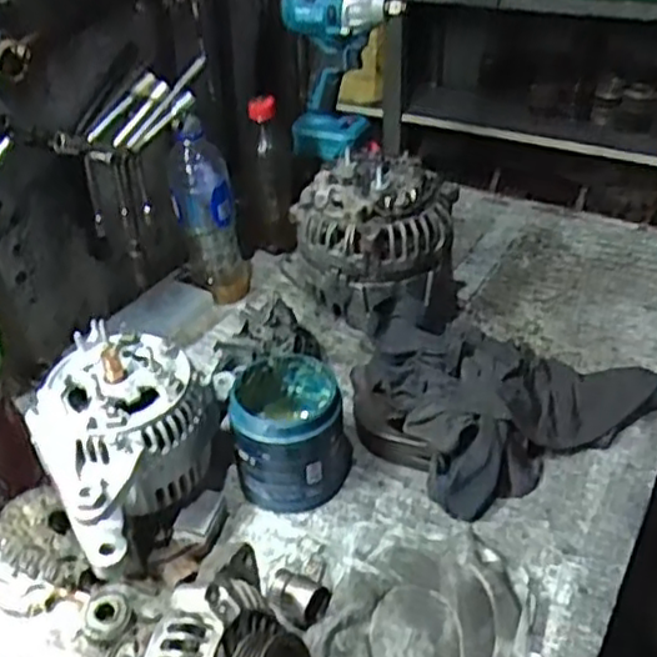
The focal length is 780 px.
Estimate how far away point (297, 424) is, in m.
0.61
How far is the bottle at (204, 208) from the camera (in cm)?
84.9
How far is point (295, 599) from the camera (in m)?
0.56
